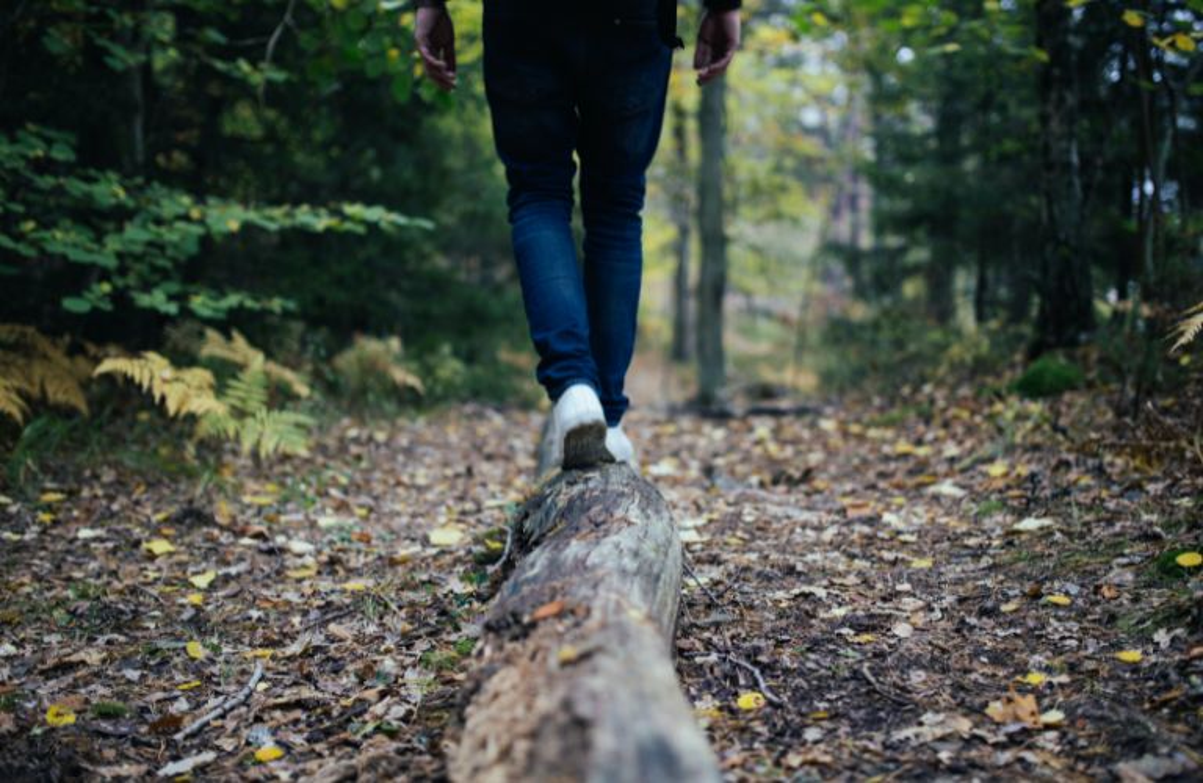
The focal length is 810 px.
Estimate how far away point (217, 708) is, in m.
2.06
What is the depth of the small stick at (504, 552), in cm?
276.8
